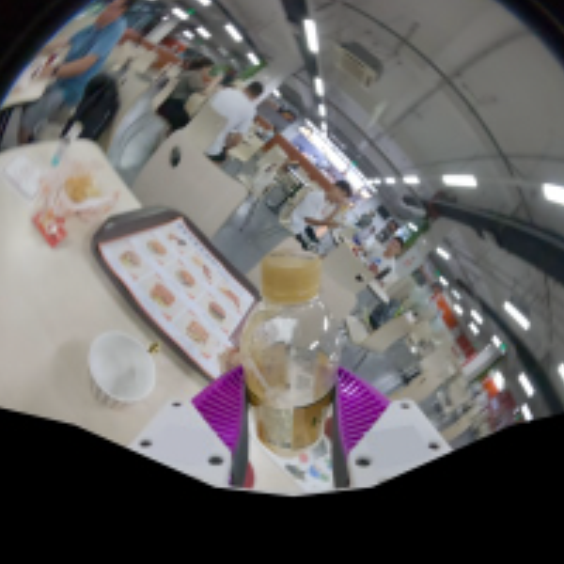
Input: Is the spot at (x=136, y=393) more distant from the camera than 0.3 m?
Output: No
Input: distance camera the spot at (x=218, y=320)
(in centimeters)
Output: 44.8
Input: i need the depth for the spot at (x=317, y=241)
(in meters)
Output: 2.551
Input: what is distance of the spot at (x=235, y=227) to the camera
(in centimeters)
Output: 273.5
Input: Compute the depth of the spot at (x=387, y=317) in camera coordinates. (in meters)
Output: 2.256
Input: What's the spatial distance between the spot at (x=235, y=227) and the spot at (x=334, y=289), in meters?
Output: 2.169
